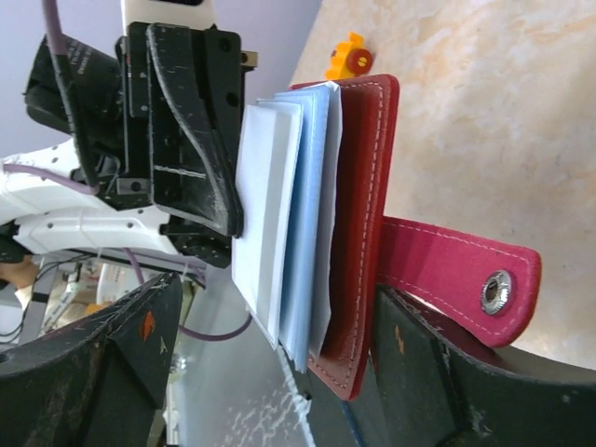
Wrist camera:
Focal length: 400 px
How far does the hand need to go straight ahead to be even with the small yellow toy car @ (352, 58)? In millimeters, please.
347 millimeters
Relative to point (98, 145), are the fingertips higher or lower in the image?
lower
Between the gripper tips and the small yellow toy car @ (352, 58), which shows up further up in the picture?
the small yellow toy car @ (352, 58)
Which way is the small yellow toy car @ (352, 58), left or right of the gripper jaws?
right
